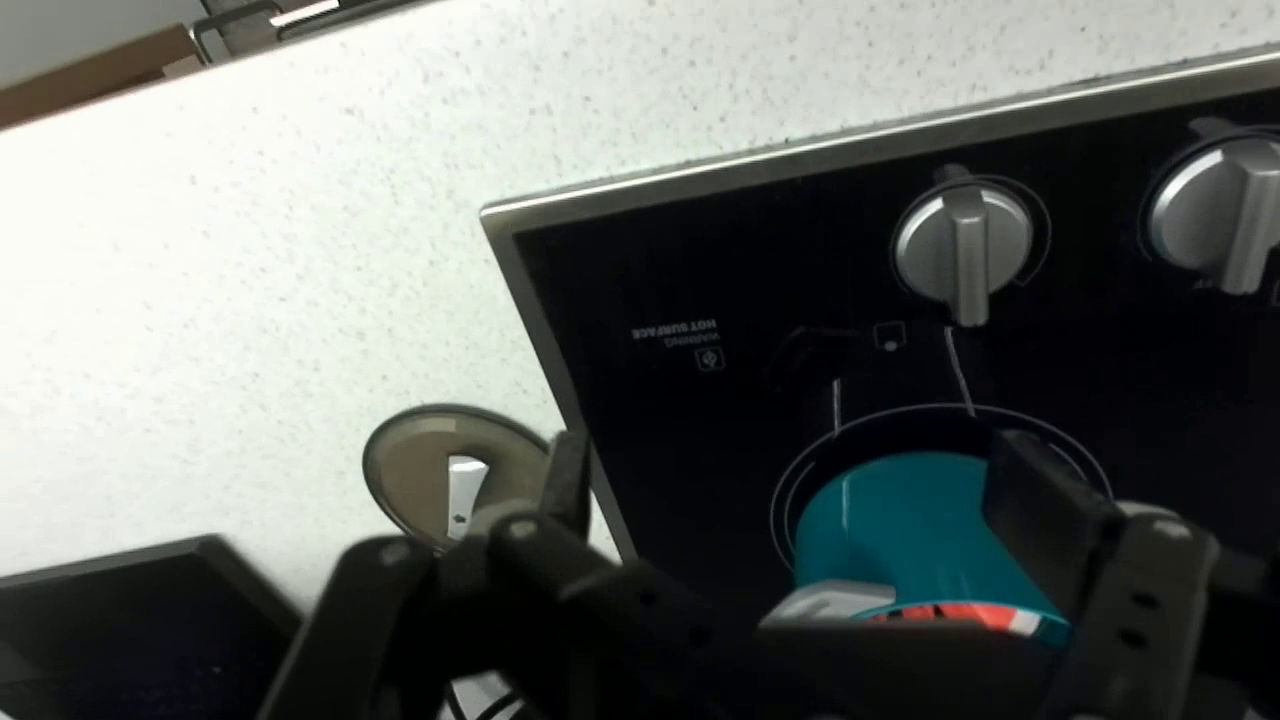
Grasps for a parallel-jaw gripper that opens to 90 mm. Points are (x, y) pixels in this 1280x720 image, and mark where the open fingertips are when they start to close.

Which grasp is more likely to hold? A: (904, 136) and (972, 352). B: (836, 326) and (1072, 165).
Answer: A

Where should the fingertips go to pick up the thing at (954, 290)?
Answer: [[844, 259], [1085, 232]]

